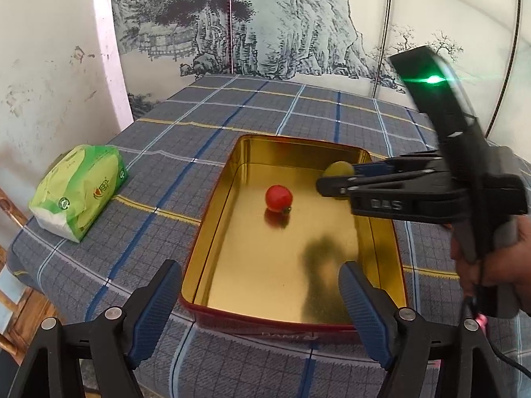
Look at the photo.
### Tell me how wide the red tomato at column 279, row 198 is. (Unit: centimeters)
3.0

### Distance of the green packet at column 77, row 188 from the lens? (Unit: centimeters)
23.8

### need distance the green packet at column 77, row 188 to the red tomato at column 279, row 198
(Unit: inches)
9.6

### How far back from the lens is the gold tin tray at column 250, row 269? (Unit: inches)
9.2

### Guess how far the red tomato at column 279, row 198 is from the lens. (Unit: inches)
10.6

